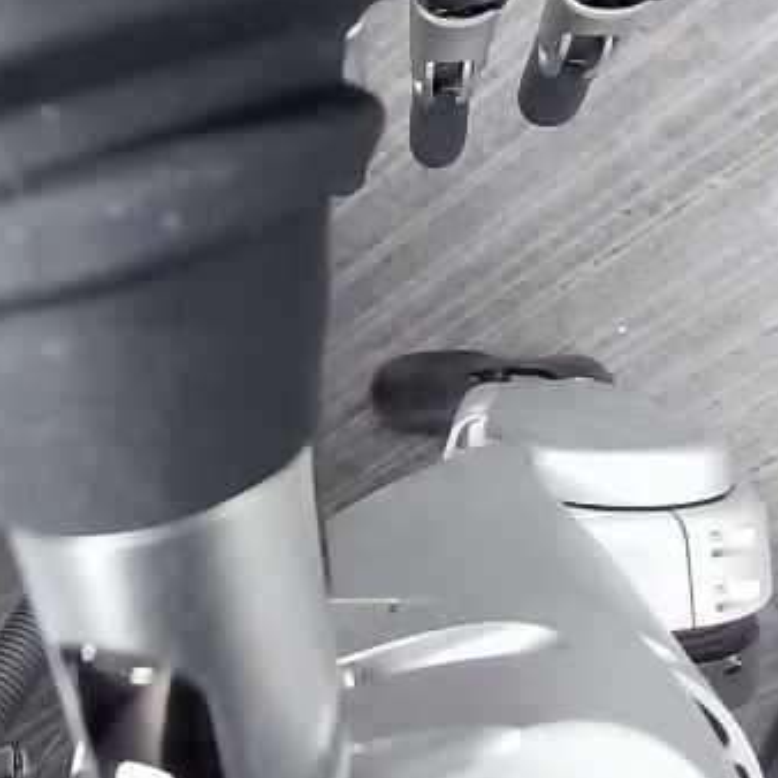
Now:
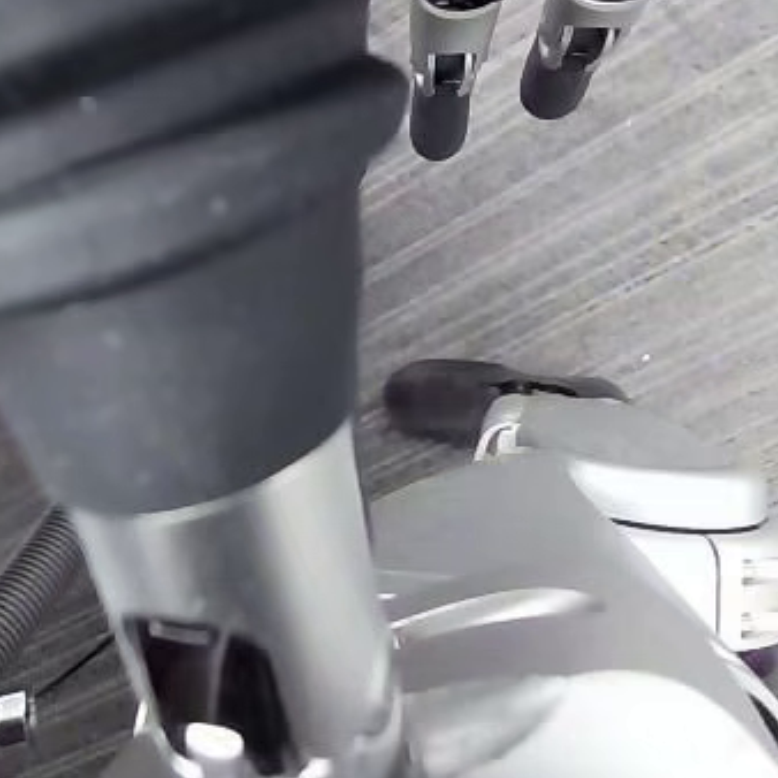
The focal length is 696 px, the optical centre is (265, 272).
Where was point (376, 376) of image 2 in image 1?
[360, 378]
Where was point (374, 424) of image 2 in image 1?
[364, 425]
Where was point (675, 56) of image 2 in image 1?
hidden
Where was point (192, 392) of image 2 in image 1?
moved
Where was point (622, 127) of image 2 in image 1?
hidden
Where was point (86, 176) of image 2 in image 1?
moved
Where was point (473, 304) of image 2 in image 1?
[446, 295]
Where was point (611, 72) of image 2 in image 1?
hidden
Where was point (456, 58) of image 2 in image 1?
on the gripper
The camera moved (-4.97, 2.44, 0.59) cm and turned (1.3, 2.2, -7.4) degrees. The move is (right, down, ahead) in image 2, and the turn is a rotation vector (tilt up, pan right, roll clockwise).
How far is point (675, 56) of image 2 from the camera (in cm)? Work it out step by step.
In image 1: hidden, so can't triangulate
Estimated depth ≈ 56.8 cm
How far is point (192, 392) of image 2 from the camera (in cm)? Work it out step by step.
In image 1: it moved, so can't triangulate
Estimated depth ≈ 7.5 cm
